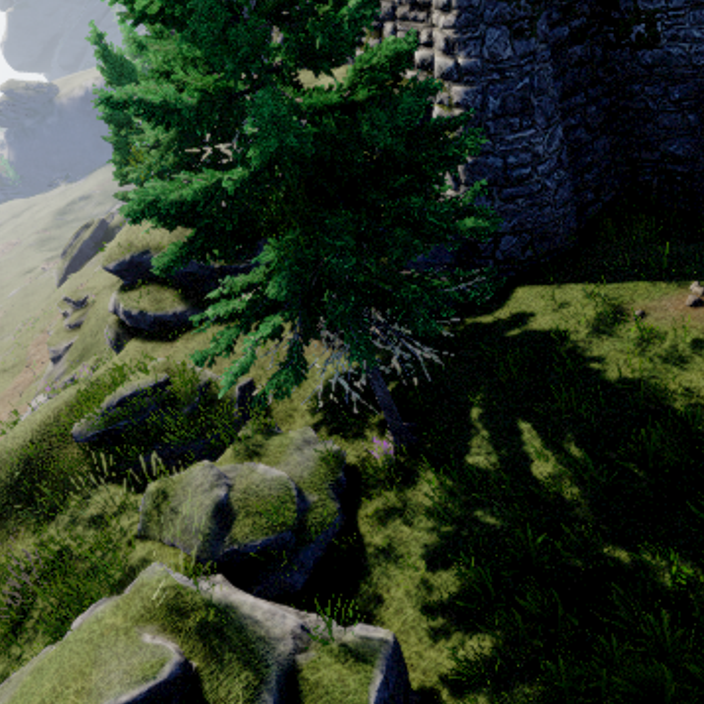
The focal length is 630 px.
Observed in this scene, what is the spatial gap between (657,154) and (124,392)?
50.2 ft

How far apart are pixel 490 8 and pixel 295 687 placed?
1354cm

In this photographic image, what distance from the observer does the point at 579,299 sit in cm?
1406

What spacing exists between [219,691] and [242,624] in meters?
0.87

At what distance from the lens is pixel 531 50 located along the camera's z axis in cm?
1392

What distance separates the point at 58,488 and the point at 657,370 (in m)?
13.5

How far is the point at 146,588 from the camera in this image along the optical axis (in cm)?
990

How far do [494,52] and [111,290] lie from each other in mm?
38525

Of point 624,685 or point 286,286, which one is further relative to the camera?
point 624,685

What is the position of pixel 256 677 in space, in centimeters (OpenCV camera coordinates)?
(-124, 403, 876)

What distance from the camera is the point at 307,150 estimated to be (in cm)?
746

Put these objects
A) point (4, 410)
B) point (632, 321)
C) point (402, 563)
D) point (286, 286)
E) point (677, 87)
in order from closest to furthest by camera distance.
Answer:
point (286, 286)
point (402, 563)
point (632, 321)
point (677, 87)
point (4, 410)

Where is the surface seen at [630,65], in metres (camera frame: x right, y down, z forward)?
(7.45, -7.72, 16.01)

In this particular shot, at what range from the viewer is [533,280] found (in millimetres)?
15500

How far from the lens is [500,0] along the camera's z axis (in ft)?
43.9

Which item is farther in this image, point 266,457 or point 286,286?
point 266,457

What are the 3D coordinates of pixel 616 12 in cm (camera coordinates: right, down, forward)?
(689, -888, 1535)

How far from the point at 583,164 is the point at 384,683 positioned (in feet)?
43.5

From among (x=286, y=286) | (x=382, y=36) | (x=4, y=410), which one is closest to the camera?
(x=286, y=286)

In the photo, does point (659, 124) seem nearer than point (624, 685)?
No

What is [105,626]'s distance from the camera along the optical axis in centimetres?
964

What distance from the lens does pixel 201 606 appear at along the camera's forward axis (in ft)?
31.4

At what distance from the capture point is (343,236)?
26.1ft
